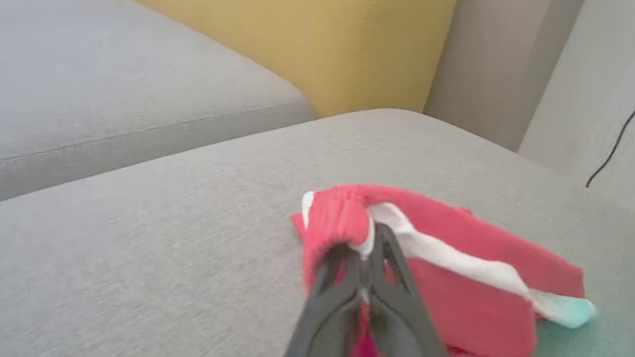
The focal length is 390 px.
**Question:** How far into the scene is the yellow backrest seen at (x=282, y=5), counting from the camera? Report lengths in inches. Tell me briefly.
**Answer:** It's 31.5 in away.

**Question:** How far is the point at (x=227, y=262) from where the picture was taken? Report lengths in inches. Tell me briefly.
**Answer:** 10.8 in, roughly.

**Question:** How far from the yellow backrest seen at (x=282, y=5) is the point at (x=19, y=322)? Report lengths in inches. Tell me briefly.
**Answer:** 28.4 in

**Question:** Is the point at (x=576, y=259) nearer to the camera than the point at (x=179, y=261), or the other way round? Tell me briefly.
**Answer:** It looks like the point at (x=179, y=261) is nearer.

